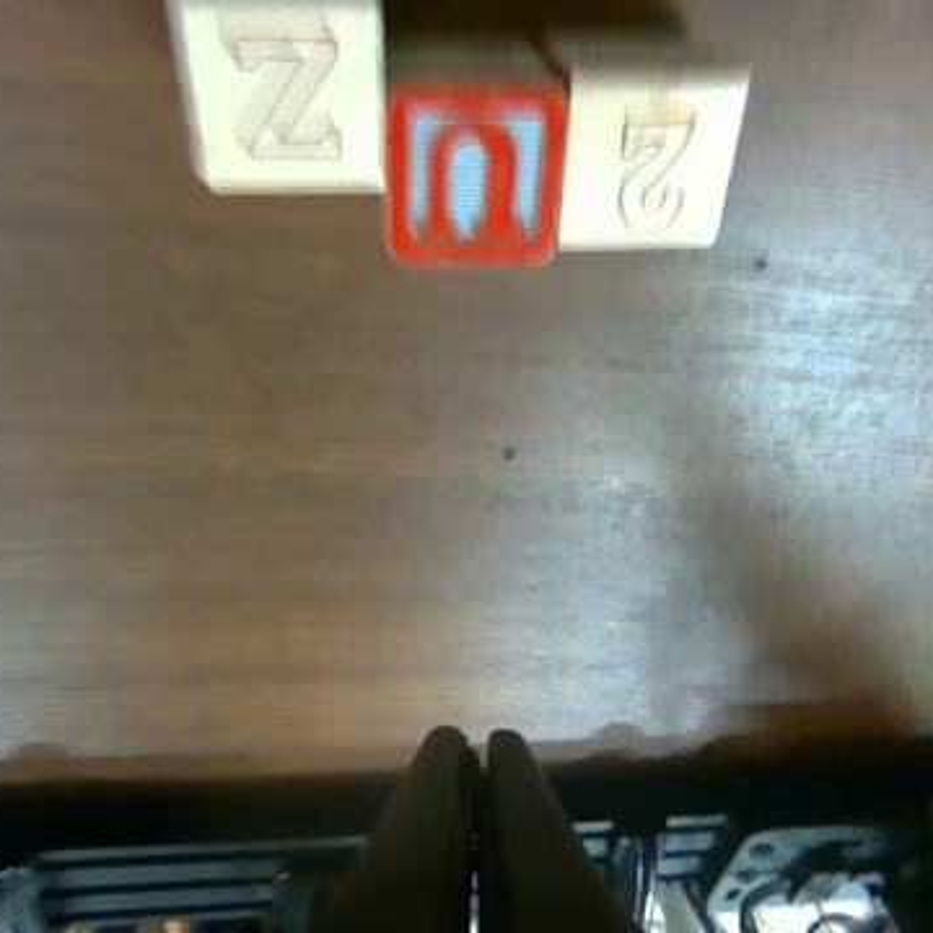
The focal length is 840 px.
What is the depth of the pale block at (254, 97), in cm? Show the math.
Actual size ~ 3.0 cm
Opposite edges: (185, 97), (382, 97)
Size in pixels = 382 - 185 = 197 px
Distance = focal length * actual size / size in pixels = 840 * 3.0 / 197 = 12.8 cm
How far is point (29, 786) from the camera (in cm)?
28.7
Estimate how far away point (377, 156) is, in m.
0.136
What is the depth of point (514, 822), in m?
0.070
